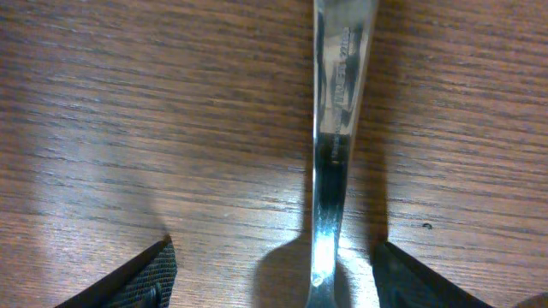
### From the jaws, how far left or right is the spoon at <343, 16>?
Around 0.02 m to the right.

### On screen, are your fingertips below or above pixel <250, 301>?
The fingertips appear above pixel <250, 301> in the picture.

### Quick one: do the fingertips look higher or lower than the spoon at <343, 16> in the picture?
In the picture, the fingertips appear lower than the spoon at <343, 16>.

